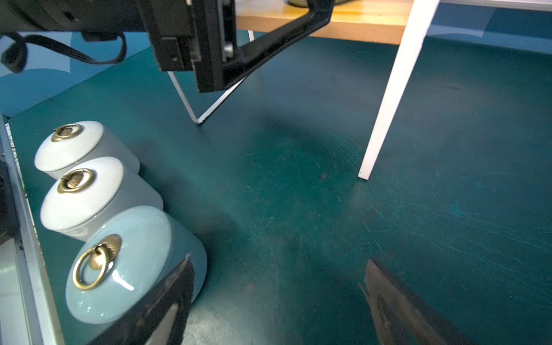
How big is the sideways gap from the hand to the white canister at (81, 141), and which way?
Left 0.231 m
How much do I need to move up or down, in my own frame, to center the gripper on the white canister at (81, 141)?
Up 0.006 m
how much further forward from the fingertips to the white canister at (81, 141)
0.150 m
